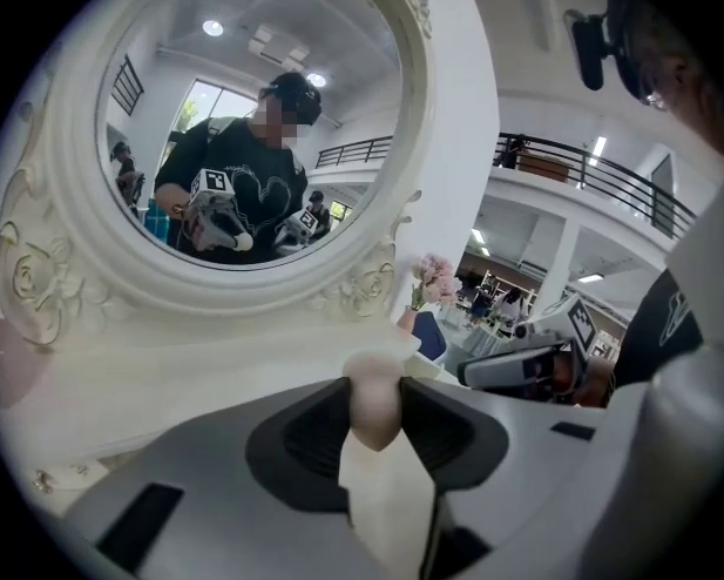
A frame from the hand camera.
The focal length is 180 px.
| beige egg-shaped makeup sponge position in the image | <373, 409> |
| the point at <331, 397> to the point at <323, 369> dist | 7.0 inches |
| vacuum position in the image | vacuum not visible |
